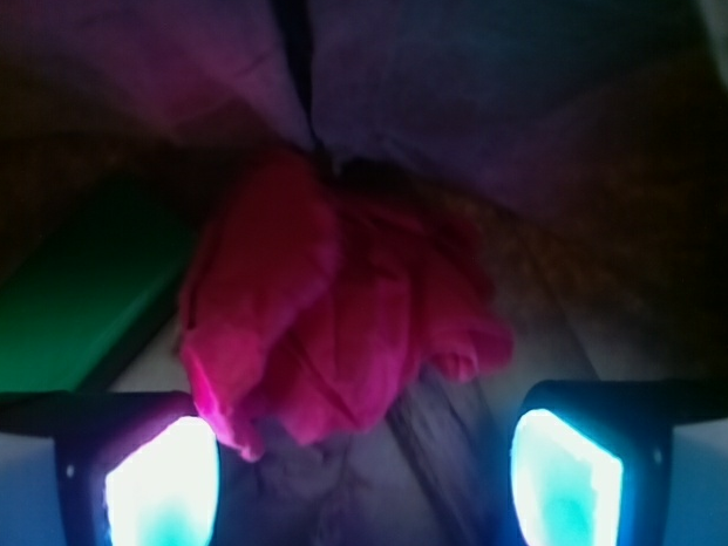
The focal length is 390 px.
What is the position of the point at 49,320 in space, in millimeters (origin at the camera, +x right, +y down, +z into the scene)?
(-68, 10, 77)

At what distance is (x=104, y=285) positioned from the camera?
82 mm

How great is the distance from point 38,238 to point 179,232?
0.04 meters

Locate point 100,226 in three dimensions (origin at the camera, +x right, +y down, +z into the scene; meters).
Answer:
(-0.062, -0.011, 0.086)

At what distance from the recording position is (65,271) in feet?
0.27

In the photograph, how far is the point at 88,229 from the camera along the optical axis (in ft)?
0.28

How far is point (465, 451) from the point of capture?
0.10m

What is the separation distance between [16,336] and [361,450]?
0.272ft

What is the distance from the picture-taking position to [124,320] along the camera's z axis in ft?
0.27

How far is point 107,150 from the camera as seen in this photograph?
0.09 metres

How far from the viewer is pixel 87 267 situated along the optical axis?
0.271ft

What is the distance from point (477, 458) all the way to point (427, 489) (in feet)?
0.05

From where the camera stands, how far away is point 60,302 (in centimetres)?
7.9

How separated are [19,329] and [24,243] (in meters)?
0.02

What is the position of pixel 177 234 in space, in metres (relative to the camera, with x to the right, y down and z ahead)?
(-0.044, -0.009, 0.089)

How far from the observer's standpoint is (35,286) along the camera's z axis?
7.9 cm
